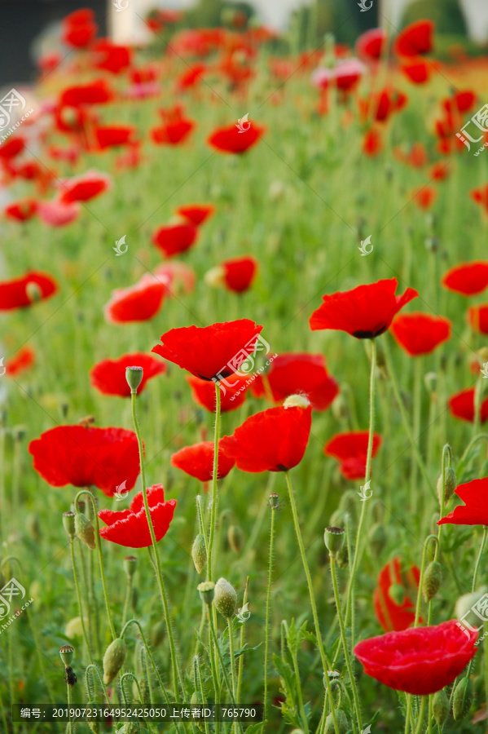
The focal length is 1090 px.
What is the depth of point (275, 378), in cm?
95.4
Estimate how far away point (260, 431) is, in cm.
70.5
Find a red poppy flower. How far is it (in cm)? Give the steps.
Pixel: (418, 656)
Edges: (362, 663), (477, 648)
Apparent span = √((477 - 362)² + (663 - 648)²) = 116 px
Real span ≈ 6.7 cm
Depth = focal length × real span / apparent span = 1090 × 6.7 / 116 = 63.0 cm
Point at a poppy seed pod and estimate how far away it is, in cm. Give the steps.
Pixel: (113, 660)
Edges: (106, 685), (120, 637)
Apparent span = √((120 - 106)² + (685 - 637)²) = 50 px
Real span ≈ 3.2 cm
Depth = focal length × real span / apparent span = 1090 × 3.2 / 50 = 69.8 cm
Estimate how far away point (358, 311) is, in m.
0.746
